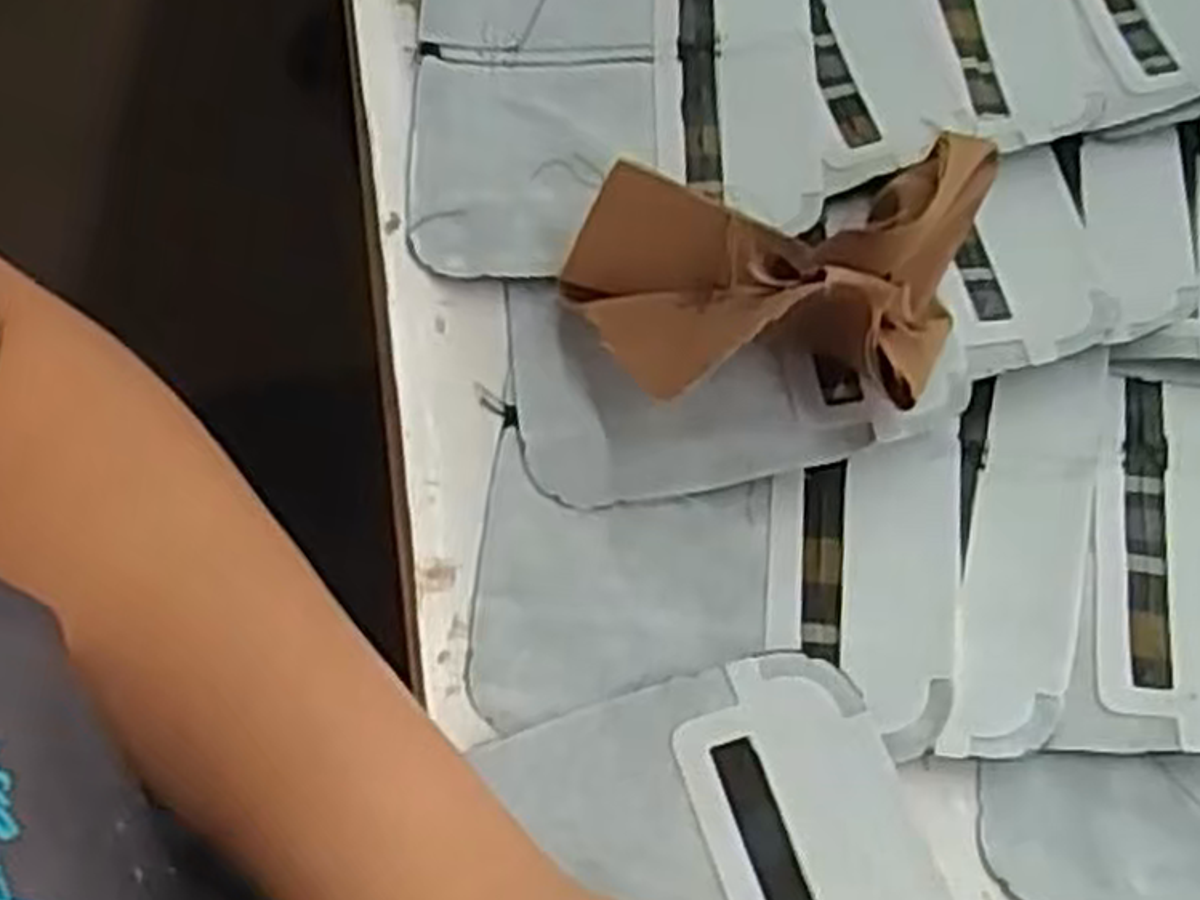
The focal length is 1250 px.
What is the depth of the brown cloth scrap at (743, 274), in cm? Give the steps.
Opposite edges: (570, 249), (951, 266)
True span ≈ 10.9 cm
Span in pixels = √((951 - 570)² + (266 - 249)²) = 381 px
Depth = focal length · true span / span in pixels = 1250 · 10.9 / 381 = 35.8 cm
